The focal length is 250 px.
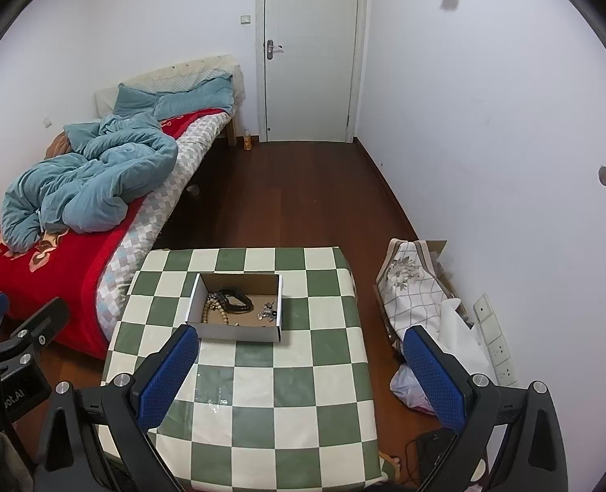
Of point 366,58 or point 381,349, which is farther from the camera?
point 366,58

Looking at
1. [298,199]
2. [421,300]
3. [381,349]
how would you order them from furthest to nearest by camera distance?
1. [298,199]
2. [381,349]
3. [421,300]

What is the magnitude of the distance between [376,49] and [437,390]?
7.268 ft

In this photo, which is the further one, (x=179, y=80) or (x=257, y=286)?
(x=179, y=80)

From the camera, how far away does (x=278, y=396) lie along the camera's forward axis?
388 millimetres

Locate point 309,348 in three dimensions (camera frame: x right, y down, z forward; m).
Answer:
(0.014, 0.204, 0.463)

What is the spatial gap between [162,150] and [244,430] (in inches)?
34.49

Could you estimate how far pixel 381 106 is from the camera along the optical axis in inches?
62.65

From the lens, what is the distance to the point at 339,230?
1.414m

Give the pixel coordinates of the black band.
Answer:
(234,299)

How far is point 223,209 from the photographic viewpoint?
151.8cm

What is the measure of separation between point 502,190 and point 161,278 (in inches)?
42.55

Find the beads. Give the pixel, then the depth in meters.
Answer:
(212, 307), 0.510 meters

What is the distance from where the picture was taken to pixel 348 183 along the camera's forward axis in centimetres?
179.0

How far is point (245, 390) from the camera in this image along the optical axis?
0.393 meters

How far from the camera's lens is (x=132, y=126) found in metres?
1.093

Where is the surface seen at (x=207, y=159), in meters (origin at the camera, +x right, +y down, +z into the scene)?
(-0.871, -0.806, 2.057)

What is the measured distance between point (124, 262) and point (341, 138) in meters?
2.306

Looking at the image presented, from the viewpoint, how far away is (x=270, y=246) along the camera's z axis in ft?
4.274
